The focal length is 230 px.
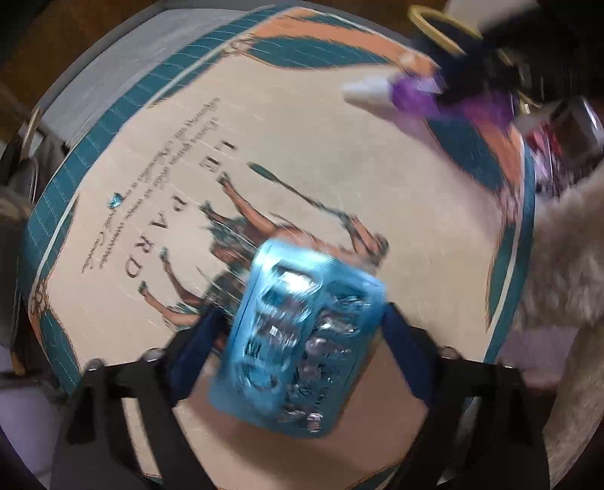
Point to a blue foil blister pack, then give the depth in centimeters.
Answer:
(298,346), 9.9 centimeters

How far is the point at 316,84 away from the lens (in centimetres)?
15.5

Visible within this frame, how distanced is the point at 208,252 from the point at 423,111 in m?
0.162

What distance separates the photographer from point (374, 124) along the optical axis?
14.7 cm

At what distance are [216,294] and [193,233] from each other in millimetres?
39

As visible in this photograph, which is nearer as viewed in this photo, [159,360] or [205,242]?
[159,360]

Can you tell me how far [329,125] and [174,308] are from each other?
155 millimetres

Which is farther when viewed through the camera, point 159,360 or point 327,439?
point 327,439

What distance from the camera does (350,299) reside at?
0.347ft

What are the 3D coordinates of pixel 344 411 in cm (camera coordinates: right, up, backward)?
(2.5, -9.3, -10.7)

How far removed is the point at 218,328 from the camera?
0.109 meters

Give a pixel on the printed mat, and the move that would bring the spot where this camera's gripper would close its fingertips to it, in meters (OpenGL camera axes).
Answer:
(339, 169), offset (0.026, 0.083, -0.008)

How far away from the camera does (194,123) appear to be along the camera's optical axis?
145mm

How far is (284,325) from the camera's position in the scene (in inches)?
3.97

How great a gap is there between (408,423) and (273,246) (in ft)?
0.452

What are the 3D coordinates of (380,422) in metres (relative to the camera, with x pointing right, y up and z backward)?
(0.049, -0.105, -0.104)

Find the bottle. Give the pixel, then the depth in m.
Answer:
(415,90), 0.109 m

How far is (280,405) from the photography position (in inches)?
3.78

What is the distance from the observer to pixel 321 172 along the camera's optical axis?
0.138m

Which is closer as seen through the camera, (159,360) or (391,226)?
(159,360)
